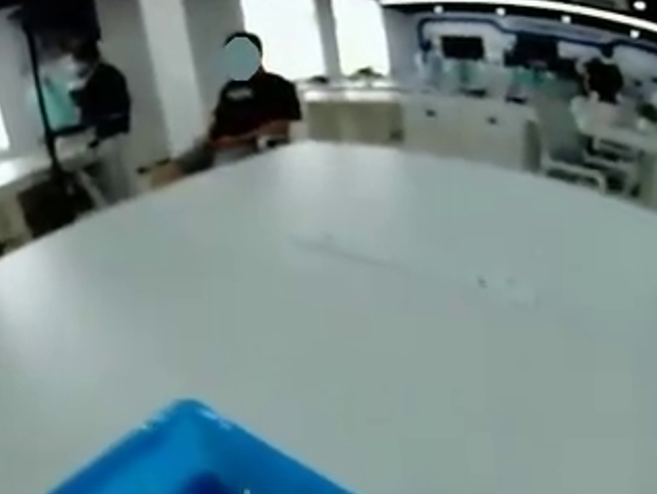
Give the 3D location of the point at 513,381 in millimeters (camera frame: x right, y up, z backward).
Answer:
(139, -89, -292)

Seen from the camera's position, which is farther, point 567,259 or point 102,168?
point 102,168

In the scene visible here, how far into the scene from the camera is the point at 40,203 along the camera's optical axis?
2214mm

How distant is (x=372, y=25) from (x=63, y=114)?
5690 millimetres

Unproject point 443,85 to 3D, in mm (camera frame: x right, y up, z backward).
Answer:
(1515, 2105, -5245)

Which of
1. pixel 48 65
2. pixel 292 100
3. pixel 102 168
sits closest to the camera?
pixel 48 65

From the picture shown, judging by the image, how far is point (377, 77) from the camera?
5.492 meters

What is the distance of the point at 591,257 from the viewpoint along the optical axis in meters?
0.494

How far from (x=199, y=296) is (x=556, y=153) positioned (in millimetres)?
1729

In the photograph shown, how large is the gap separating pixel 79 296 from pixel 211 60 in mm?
3727

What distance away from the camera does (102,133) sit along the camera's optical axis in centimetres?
196.5

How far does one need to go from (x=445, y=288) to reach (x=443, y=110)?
2.369 metres

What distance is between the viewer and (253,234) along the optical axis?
0.569 meters

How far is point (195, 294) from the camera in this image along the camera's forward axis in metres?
0.424

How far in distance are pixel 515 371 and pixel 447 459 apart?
107mm

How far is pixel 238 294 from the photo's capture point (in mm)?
419

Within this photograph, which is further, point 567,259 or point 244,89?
point 244,89

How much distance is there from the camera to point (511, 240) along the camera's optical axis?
532mm

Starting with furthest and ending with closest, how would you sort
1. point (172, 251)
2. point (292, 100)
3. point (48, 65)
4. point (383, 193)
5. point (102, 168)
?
point (292, 100)
point (102, 168)
point (48, 65)
point (383, 193)
point (172, 251)

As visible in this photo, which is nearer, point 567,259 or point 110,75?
point 567,259

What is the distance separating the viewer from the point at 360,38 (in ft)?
19.820

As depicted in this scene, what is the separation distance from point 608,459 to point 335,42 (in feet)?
20.856

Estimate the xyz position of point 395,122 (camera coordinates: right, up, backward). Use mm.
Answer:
(521, 937, -3177)
